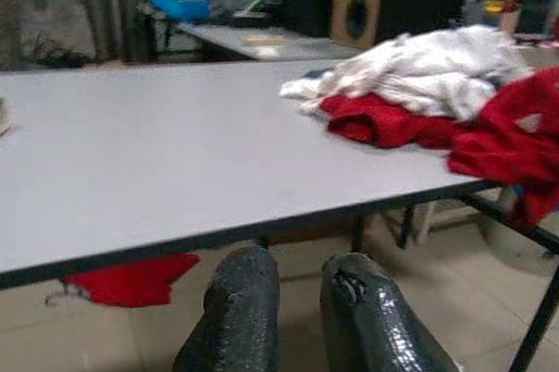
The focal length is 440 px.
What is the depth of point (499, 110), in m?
0.518
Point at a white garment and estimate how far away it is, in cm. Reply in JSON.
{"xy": [439, 73], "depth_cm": 58.4}
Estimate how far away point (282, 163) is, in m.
0.504
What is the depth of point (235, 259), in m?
0.089
